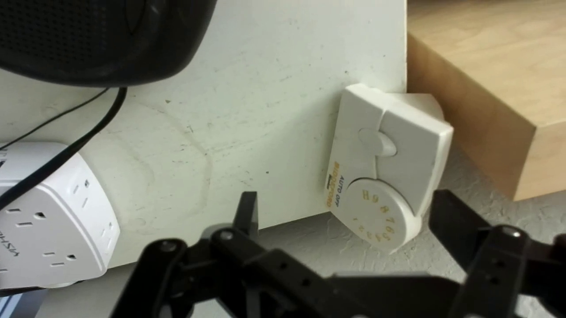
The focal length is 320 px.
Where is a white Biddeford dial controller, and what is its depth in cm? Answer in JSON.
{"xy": [391, 168], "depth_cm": 20.2}
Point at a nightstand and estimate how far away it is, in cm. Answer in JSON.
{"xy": [265, 110], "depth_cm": 22.1}
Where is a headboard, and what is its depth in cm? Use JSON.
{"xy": [522, 75], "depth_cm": 17.6}
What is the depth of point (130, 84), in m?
0.155
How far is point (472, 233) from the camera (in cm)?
12.6
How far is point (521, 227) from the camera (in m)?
0.286
